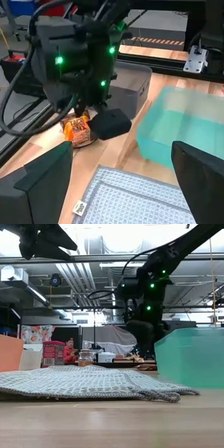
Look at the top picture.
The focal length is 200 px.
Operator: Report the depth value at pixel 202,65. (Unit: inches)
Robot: 24.8
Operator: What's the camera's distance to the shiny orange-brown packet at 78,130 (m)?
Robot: 0.467
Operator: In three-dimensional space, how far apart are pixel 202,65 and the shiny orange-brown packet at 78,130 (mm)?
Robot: 436
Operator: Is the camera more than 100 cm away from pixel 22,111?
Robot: Yes
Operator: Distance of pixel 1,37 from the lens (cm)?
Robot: 365.3
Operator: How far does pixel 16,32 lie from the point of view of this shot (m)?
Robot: 3.425
